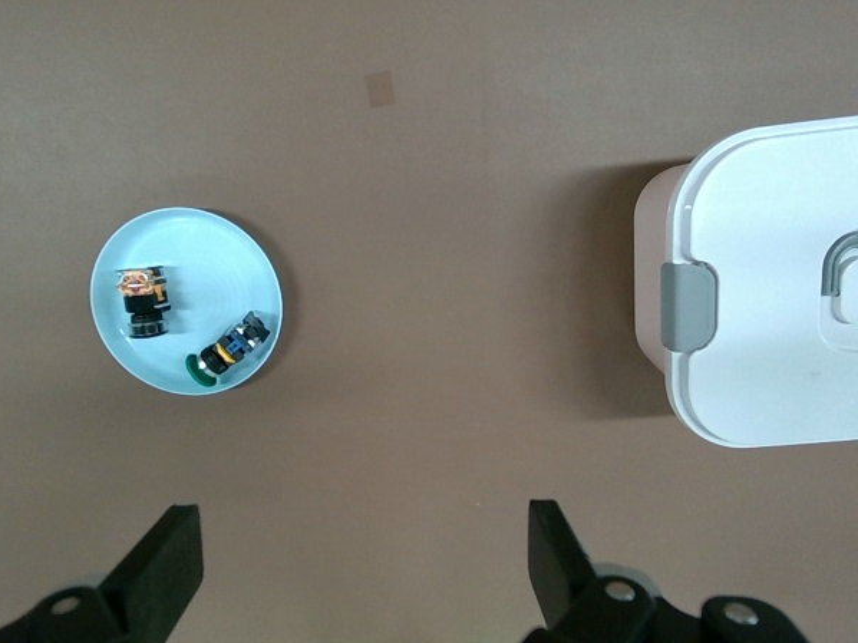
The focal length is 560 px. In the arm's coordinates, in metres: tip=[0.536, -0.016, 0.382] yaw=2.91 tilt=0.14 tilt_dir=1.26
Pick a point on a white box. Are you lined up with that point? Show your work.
White box: at (765, 284)
Where the gripper would land: (396, 278)
Gap right in the picture ≈ 0.265 m
Gap up in the picture ≈ 0.017 m
Picture right, in the arm's axes = (cos(yaw), sin(yaw)) = (cos(2.91), sin(2.91)) = (-0.973, 0.230)
Picture up, in the arm's axes = (-sin(yaw), cos(yaw)) = (-0.230, -0.973)
Move = gap right * picture right + gap up * picture up = 0.265 * (-0.973, 0.230) + 0.017 * (-0.230, -0.973) = (-0.262, 0.044) m
New position = tip + move = (0.536, -0.016) + (-0.262, 0.044) = (0.274, 0.028) m
Length of the move = sqrt((-0.262)^2 + 0.044^2) = 0.266 m
Lined up (within 0.02 m)? 0.266 >= 0.02, so no
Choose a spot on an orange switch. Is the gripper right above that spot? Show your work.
Orange switch: at (147, 303)
Where the gripper would land: (396, 278)
Gap right in the picture ≈ -0.234 m
Gap up in the picture ≈ -0.013 m
Picture right, in the arm's axes = (cos(yaw), sin(yaw)) = (cos(2.91), sin(2.91)) = (-0.973, 0.230)
Picture up, in the arm's axes = (-sin(yaw), cos(yaw)) = (-0.230, -0.973)
Move = gap right * picture right + gap up * picture up = -0.234 * (-0.973, 0.230) + (-0.013) * (-0.230, -0.973) = (0.231, -0.041) m
New position = tip + move = (0.536, -0.016) + (0.231, -0.041) = (0.767, -0.057) m
Length of the move = sqrt(0.231^2 + (-0.041)^2) = 0.235 m
Lined up (within 0.02 m)? 0.235 >= 0.02, so no
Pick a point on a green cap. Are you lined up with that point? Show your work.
Green cap: at (231, 348)
Where the gripper would land: (396, 278)
Gap right in the picture ≈ -0.156 m
Gap up in the picture ≈ -0.056 m
Picture right, in the arm's axes = (cos(yaw), sin(yaw)) = (cos(2.91), sin(2.91)) = (-0.973, 0.230)
Picture up, in the arm's axes = (-sin(yaw), cos(yaw)) = (-0.230, -0.973)
Move = gap right * picture right + gap up * picture up = -0.156 * (-0.973, 0.230) + (-0.056) * (-0.230, -0.973) = (0.165, 0.019) m
New position = tip + move = (0.536, -0.016) + (0.165, 0.019) = (0.701, 0.003) m
Length of the move = sqrt(0.165^2 + 0.019^2) = 0.166 m
Lined up (within 0.02 m)? 0.166 >= 0.02, so no
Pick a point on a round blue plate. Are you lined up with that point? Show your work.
Round blue plate: at (198, 249)
Where the gripper would land: (396, 278)
Gap right in the picture ≈ -0.191 m
Gap up in the picture ≈ 0.034 m
Picture right, in the arm's axes = (cos(yaw), sin(yaw)) = (cos(2.91), sin(2.91)) = (-0.973, 0.230)
Picture up, in the arm's axes = (-sin(yaw), cos(yaw)) = (-0.230, -0.973)
Move = gap right * picture right + gap up * picture up = -0.191 * (-0.973, 0.230) + 0.034 * (-0.230, -0.973) = (0.178, -0.077) m
New position = tip + move = (0.536, -0.016) + (0.178, -0.077) = (0.714, -0.093) m
Length of the move = sqrt(0.178^2 + (-0.077)^2) = 0.194 m
Lined up (within 0.02 m)? 0.194 >= 0.02, so no
